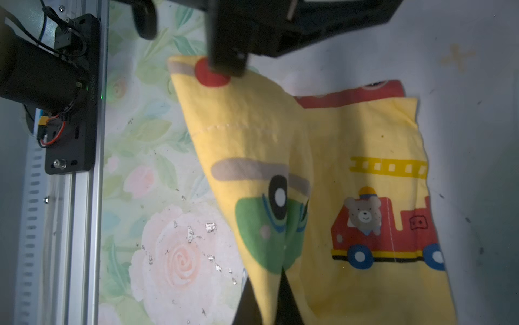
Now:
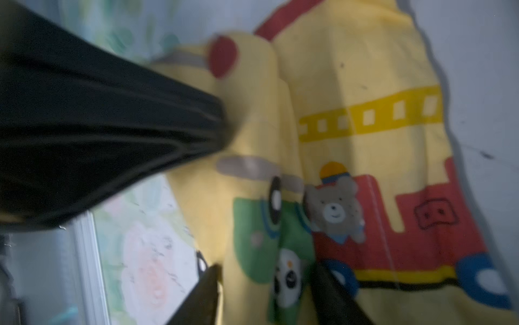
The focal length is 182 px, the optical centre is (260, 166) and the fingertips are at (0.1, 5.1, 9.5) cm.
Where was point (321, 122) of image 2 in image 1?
[365, 162]
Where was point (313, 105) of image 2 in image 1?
[362, 152]
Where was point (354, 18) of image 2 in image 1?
[391, 115]
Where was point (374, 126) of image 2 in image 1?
[394, 172]
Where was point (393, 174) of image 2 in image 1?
[400, 199]
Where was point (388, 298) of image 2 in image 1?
[389, 267]
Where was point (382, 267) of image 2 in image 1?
[388, 249]
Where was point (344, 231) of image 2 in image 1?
[369, 228]
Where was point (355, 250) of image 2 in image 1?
[374, 239]
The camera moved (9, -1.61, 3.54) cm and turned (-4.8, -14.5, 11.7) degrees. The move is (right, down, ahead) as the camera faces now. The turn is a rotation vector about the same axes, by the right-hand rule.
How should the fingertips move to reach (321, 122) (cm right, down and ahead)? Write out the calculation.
Match in image 1: (365, 162)
Lens distortion: small
With the camera's turn undone = (365, 162) rotated by (4.8, 14.5, -11.7) degrees = (435, 113)
Shift in x = 435 - 321 = 114 px
Pixels from centre = 435 - 260 = 175 px
Depth = (focal length × move right - pixels from centre × move ahead) / shift = (182 × 9 - 175 × 3.54) / 114 = (1638 - 619.5) / 114 = 1018.5 / 114 = 8.9 cm
Right of the camera ≈ 3.0 cm
Down from the camera ≈ -2.0 cm
Offset = (right, down, depth) - fingertips = (3.0, -2.0, 8.9) - (0.1, 5.1, 9.5) = (2.9, -7.1, -0.6) cm
If I closed now, would that point be between the fingertips? no
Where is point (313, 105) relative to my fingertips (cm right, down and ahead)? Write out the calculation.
Match in image 1: (362, 152)
Lens distortion: small
With the camera's turn undone = (362, 152) rotated by (4.8, 14.5, -11.7) degrees = (428, 102)
Shift in x = 428 - 313 = 115 px
Pixels from centre = 428 - 260 = 168 px
Depth = (focal length × move right - pixels from centre × move ahead) / shift = (182 × 9 - 168 × 3.54) / 115 = (1638 - 594.72) / 115 = 1043.28 / 115 = 9.1 cm
Right of the camera ≈ 2.7 cm
Down from the camera ≈ -2.8 cm
Offset = (right, down, depth) - fingertips = (2.7, -2.8, 9.1) - (0.1, 5.1, 9.5) = (2.6, -7.9, -0.4) cm
If I closed now, would that point be between the fingertips? no
